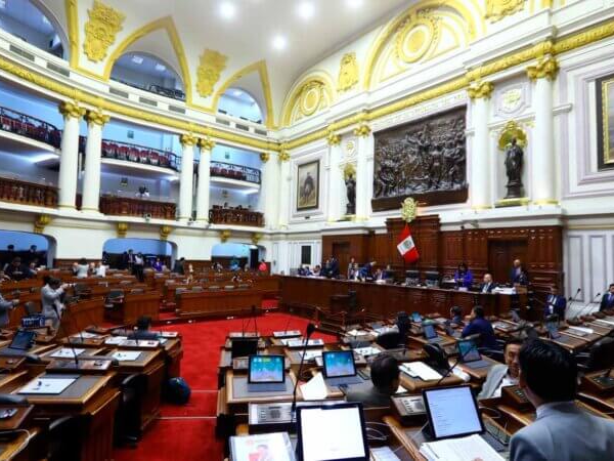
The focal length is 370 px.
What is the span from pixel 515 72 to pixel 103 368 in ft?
35.8

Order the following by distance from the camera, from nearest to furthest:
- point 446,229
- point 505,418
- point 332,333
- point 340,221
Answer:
point 505,418, point 332,333, point 446,229, point 340,221

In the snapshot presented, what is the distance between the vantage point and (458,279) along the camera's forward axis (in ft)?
30.4

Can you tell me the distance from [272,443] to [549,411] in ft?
4.05

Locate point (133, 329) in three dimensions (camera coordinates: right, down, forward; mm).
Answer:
(-2203, 1253, 4652)

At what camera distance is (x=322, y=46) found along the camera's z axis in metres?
15.6

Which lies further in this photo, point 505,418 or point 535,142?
point 535,142

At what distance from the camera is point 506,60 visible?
9.63m

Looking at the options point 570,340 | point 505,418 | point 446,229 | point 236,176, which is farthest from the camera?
point 236,176

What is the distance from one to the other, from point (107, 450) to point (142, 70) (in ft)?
67.3

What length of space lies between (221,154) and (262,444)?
2056 cm

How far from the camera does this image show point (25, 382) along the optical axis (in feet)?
8.48

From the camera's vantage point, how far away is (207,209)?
654 inches

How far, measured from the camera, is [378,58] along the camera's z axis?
13610 mm

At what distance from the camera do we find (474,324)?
4368mm

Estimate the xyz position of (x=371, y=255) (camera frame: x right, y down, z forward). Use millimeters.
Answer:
(2277, 879, 12868)

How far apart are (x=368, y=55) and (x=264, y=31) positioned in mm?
4560

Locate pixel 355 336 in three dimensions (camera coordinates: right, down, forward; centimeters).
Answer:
(62, 135, 466)

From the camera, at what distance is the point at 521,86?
377 inches

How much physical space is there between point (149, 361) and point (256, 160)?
19.1 metres

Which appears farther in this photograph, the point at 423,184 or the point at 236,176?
the point at 236,176

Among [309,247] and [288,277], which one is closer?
[288,277]

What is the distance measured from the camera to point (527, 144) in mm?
9384
